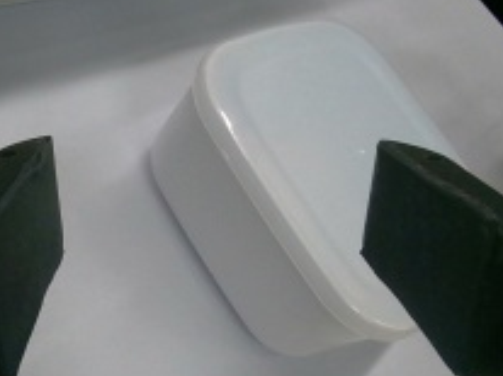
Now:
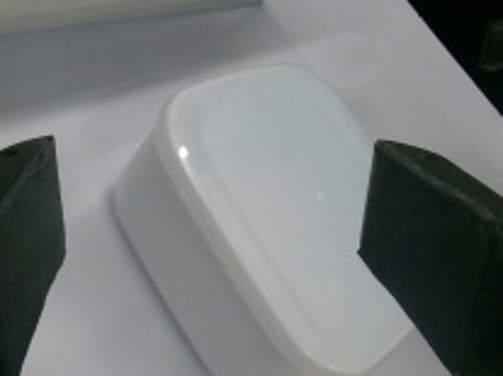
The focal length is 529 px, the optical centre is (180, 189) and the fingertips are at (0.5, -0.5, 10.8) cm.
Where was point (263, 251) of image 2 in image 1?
[308, 209]
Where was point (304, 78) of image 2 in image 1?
[343, 34]
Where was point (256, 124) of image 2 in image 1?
[296, 81]
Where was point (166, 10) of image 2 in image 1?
out of view
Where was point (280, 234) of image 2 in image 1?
[325, 192]
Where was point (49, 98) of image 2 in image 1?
[82, 63]
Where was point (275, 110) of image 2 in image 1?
[315, 65]
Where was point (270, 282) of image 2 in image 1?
[316, 239]
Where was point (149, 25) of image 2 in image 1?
out of view
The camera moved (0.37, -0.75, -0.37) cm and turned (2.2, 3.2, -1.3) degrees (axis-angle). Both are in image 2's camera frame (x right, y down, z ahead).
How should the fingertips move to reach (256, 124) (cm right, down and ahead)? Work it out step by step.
In image 1: (296, 81)
Lens distortion: small
Corrected for the turn = (296, 81) rotated by (-2.2, -3.2, 1.3) degrees = (267, 105)
Parallax in y = 105 − 124 = -19 px
Pixels from centre = 105 − 189 = -84 px
Depth = (focal length × move down − pixels from centre × move ahead) / parallax = (529 × (-0.75) − (-84) × (-0.37)) / (-19) = (-396.75 − 31.08) / (-19) = -427.83 / (-19) = 22.5 cm
Right of the camera = (x − centre x) × depth / focal length = (256 − 180) × 22.5 / 529 = 3.2 cm
Down from the camera = (y − centre y) × depth / focal length = (124 − 189) × 22.5 / 529 = -2.8 cm
Offset = (right, down, depth) − fingertips = (3.2, -2.8, 22.5) − (0.5, -0.5, 10.8) = (2.7, -2.3, 11.7) cm
Would the fingertips close on that exact spot? no
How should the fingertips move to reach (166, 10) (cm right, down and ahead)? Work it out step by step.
In image 1: out of view, so can't triangulate
Depth by eye ≈ 32.2 cm
Right of the camera = (x − centre x) × depth / focal length = (166 − 180) × 32.2 / 529 = -0.9 cm
Down from the camera = (y − centre y) × depth / focal length = (10 − 189) × 32.2 / 529 = -10.9 cm
Offset = (right, down, depth) − fingertips = (-0.9, -10.9, 32.2) − (0.5, -0.5, 10.8) = (-1.4, -10.4, 21.4) cm
Would the fingertips close on that exact spot? no
